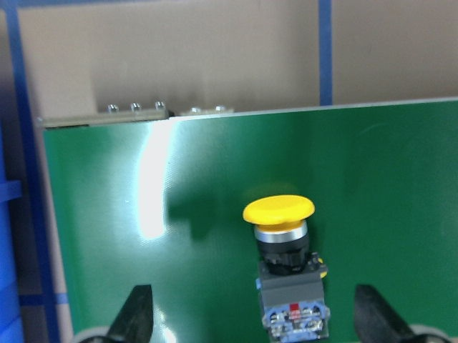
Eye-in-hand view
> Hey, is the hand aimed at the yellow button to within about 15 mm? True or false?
False.
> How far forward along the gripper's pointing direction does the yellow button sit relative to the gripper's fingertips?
About 43 mm.
